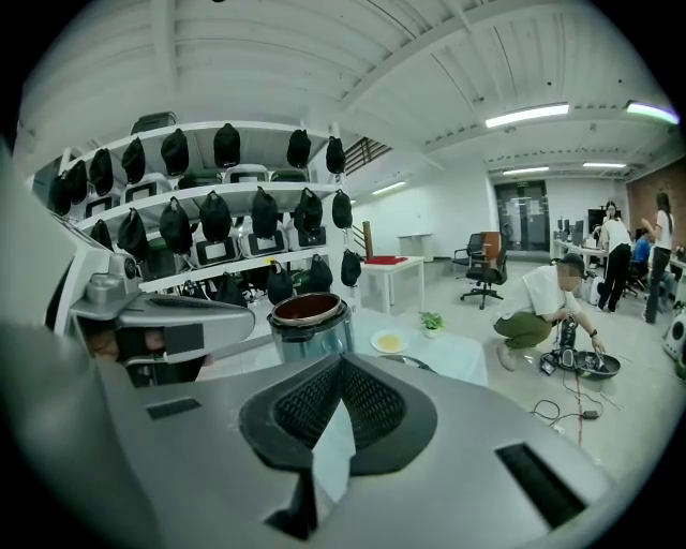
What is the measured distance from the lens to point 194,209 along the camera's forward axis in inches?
32.21

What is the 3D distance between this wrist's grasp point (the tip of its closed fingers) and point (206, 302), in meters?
0.125

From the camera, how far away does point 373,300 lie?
2767mm

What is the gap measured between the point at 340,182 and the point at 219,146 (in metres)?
0.792

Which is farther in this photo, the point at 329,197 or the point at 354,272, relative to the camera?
the point at 329,197

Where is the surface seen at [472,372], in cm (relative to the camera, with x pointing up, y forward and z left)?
(-29.3, 35.1, -38.6)

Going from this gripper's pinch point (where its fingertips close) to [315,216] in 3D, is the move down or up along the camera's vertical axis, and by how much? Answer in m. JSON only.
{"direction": "up", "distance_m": 0.383}

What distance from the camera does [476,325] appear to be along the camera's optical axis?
1491 mm

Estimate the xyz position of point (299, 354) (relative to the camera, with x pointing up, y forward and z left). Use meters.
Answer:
(-0.215, 0.393, 0.108)

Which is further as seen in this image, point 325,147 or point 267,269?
point 267,269

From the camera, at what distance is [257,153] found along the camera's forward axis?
3.365 feet

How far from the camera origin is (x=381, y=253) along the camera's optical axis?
209.06 inches

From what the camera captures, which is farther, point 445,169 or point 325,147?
point 445,169

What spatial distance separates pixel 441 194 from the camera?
360.2cm

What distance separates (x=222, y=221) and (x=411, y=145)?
3.419m

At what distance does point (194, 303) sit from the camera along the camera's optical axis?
0.405 feet

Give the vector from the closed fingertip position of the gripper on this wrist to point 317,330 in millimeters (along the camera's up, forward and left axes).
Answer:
(-94, 287, 51)

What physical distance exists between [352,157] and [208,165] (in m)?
4.505

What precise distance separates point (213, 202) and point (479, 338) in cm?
234.4

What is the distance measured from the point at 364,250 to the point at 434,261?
2.003 meters

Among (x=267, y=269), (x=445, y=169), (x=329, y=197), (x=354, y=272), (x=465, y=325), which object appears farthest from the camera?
(x=445, y=169)

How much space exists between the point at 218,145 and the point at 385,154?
386.2cm

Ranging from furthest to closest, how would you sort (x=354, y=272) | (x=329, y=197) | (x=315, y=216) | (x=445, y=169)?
1. (x=445, y=169)
2. (x=329, y=197)
3. (x=354, y=272)
4. (x=315, y=216)

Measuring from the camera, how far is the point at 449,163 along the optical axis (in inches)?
126.30

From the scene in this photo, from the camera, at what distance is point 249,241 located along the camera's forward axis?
0.948m

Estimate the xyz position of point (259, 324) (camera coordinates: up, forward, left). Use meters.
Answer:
(-0.325, 0.933, 0.507)

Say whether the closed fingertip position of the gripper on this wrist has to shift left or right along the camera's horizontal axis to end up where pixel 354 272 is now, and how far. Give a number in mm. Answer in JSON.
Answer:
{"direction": "right", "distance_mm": 100}
